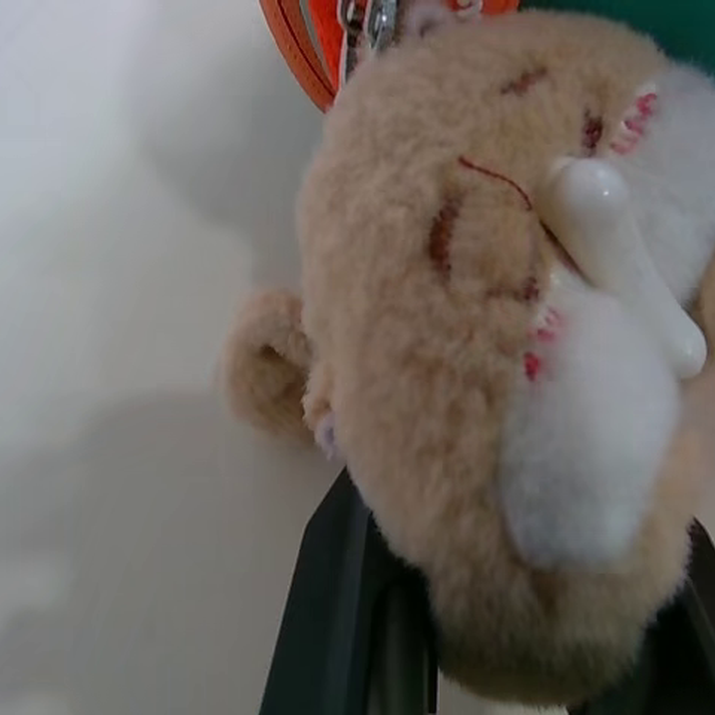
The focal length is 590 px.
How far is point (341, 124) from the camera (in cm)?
6.7
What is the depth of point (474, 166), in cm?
6.3
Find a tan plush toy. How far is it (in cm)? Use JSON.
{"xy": [517, 343], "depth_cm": 5.8}
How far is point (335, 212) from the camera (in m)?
0.064
